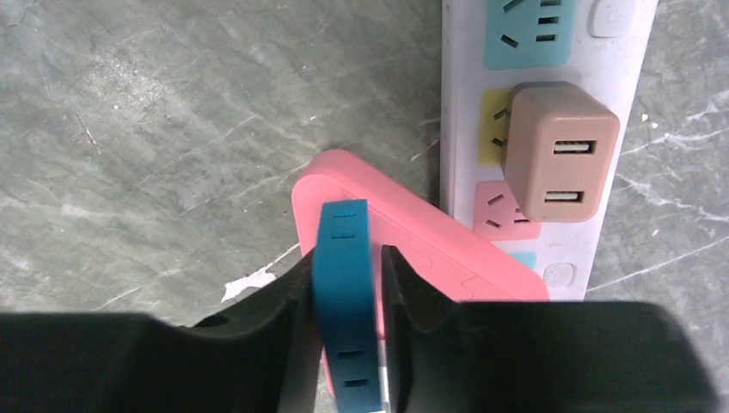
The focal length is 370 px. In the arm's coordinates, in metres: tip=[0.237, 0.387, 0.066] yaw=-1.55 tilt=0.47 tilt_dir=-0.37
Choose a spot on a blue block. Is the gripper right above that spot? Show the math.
Blue block: pixel (342, 286)
Spot straight below the gripper: (356, 251)
Error right in the picture ≈ -0.010 m
Error up in the picture ≈ 0.014 m (as if seen from straight overhead; perspective puts the point's pixel below the landing spot)
Picture right, in the arm's axes = (cos(yaw), sin(yaw)) = (cos(-1.55), sin(-1.55)) = (0.021, -1.000)
Picture up, in the arm's axes = (-sin(yaw), cos(yaw)) = (1.000, 0.021)
Move = error right · picture right + error up · picture up = -0.010 · (0.021, -1.000) + 0.014 · (1.000, 0.021) = (0.014, 0.010) m
New position = tip + move = (0.237, 0.387) + (0.014, 0.010) = (0.251, 0.397) m
Distance to move = √(0.014² + 0.010²) = 0.017 m
Lined up (within 0.02 m)? 0.017 < 0.02, so yes
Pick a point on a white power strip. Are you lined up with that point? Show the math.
White power strip: pixel (601, 66)
Spot straight below the gripper: (356, 251)
Error right in the picture ≈ 0.104 m
Error up in the picture ≈ 0.067 m
Picture right, in the arm's axes = (cos(yaw), sin(yaw)) = (cos(-1.55), sin(-1.55)) = (0.021, -1.000)
Picture up, in the arm's axes = (-sin(yaw), cos(yaw)) = (1.000, 0.021)
Move = error right · picture right + error up · picture up = 0.104 · (0.021, -1.000) + 0.067 · (1.000, 0.021) = (0.069, -0.103) m
New position = tip + move = (0.237, 0.387) + (0.069, -0.103) = (0.306, 0.284) m
Distance to move = √(0.069² + (-0.103)²) = 0.124 m
Lined up (within 0.02 m)? 0.124 ≥ 0.02, so no
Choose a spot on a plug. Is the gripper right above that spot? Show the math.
Plug: pixel (563, 125)
Spot straight below the gripper: (356, 251)
Error right in the picture ≈ 0.066 m
Error up in the picture ≈ 0.053 m
Picture right, in the arm's axes = (cos(yaw), sin(yaw)) = (cos(-1.55), sin(-1.55)) = (0.021, -1.000)
Picture up, in the arm's axes = (-sin(yaw), cos(yaw)) = (1.000, 0.021)
Move = error right · picture right + error up · picture up = 0.066 · (0.021, -1.000) + 0.053 · (1.000, 0.021) = (0.054, -0.065) m
New position = tip + move = (0.237, 0.387) + (0.054, -0.065) = (0.291, 0.322) m
Distance to move = √(0.054² + (-0.065)²) = 0.085 m
Lined up (within 0.02 m)? 0.085 ≥ 0.02, so no
